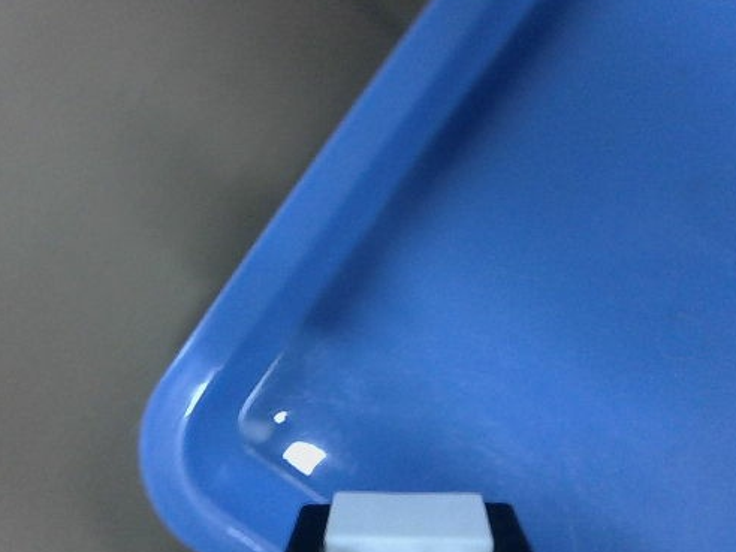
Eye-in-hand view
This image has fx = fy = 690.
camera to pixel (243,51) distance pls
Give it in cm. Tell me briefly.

Measured from the camera, pixel (243,51) is 23.0cm away.

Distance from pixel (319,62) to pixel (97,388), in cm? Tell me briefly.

Going straight from pixel (97,388) to pixel (319,62) covers 13.4cm.

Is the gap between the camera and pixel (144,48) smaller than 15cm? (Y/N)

N

